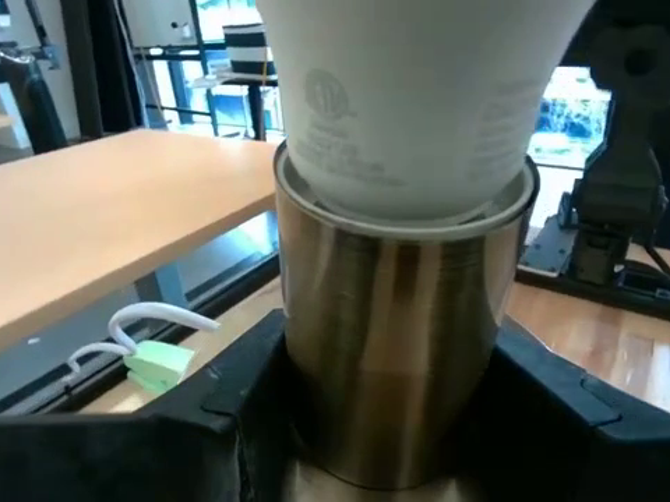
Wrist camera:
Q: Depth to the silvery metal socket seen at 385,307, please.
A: 6.3 centimetres
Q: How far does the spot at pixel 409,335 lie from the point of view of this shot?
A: 6.5 centimetres
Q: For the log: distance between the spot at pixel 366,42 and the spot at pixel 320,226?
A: 2.4 centimetres
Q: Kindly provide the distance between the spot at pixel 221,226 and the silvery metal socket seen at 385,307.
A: 63.0 centimetres
